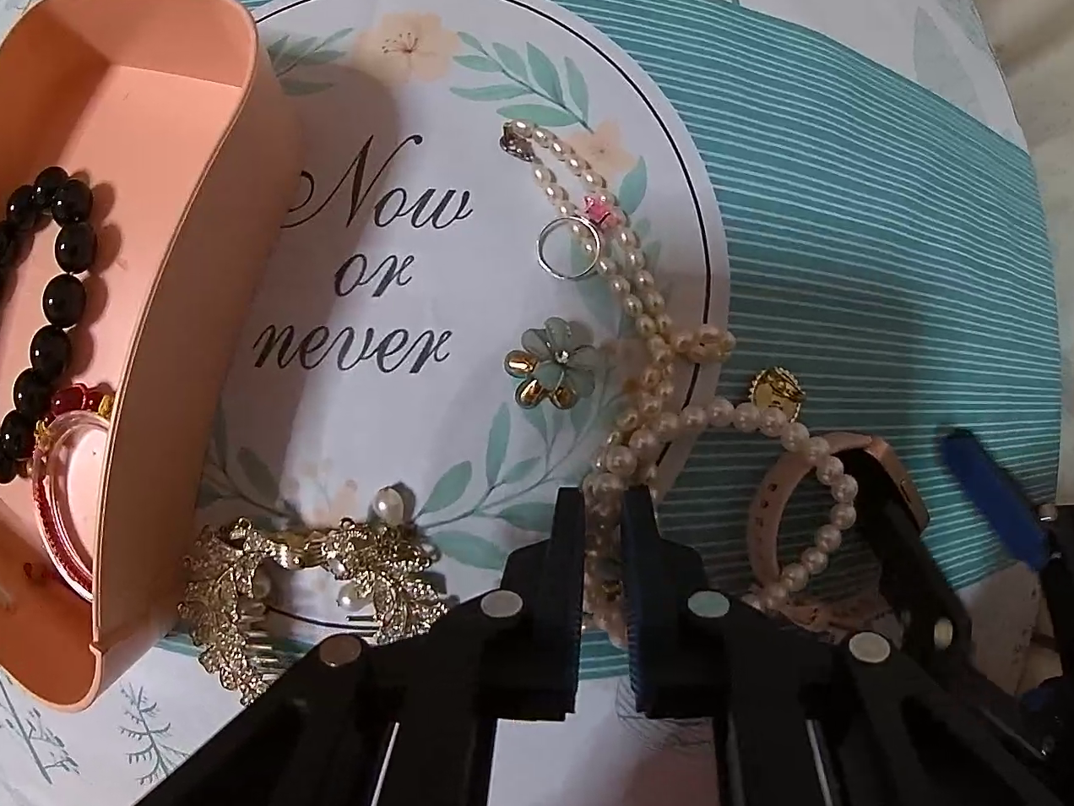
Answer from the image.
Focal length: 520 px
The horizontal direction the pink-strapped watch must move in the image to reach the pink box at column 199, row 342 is left.
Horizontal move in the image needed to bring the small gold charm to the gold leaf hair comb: left.
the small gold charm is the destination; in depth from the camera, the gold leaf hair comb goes farther
